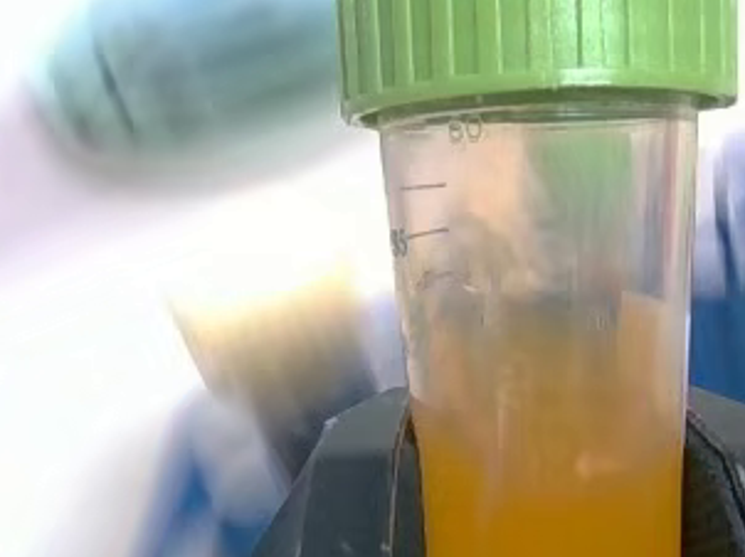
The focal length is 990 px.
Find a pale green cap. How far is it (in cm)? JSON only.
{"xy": [543, 8], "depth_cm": 7.0}
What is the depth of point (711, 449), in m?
0.081
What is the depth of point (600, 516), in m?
0.079
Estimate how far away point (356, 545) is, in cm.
7.1
